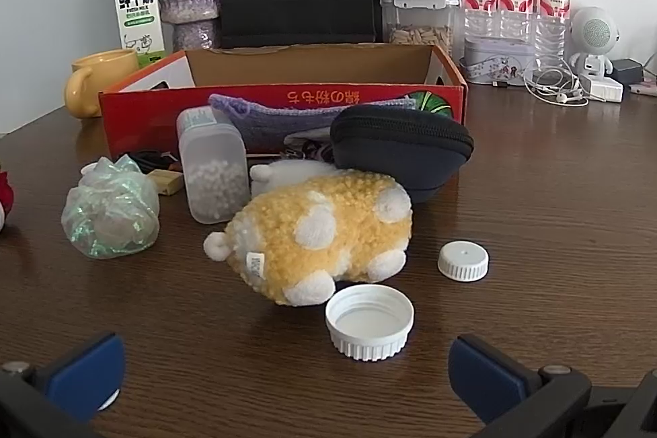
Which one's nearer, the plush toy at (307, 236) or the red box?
The plush toy.

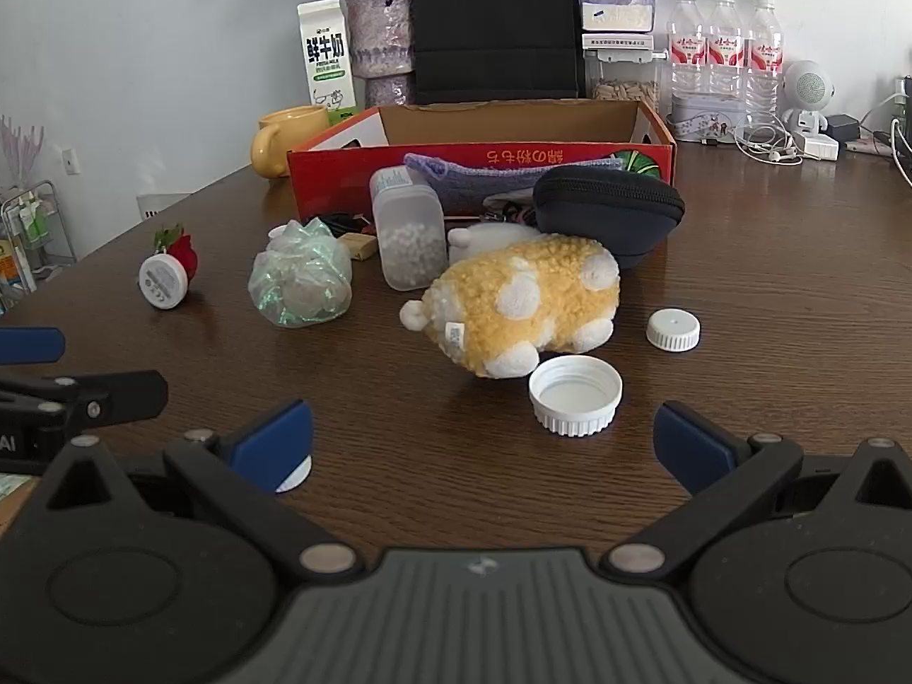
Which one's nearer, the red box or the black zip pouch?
The black zip pouch.

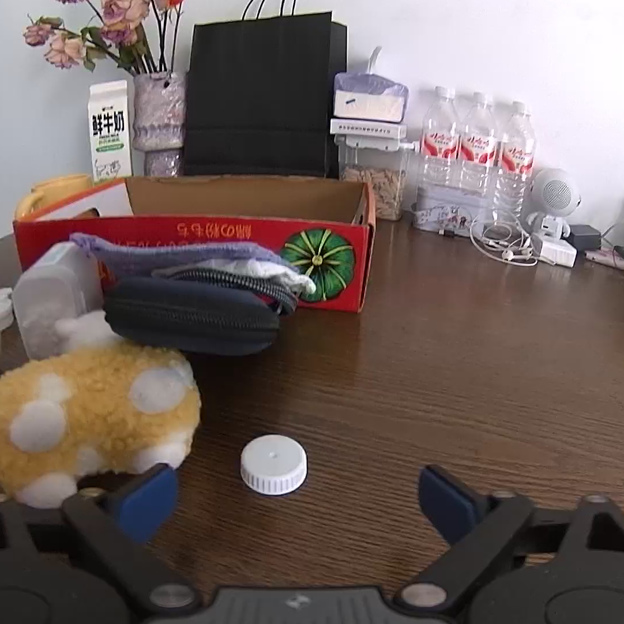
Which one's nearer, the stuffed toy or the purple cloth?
The stuffed toy.

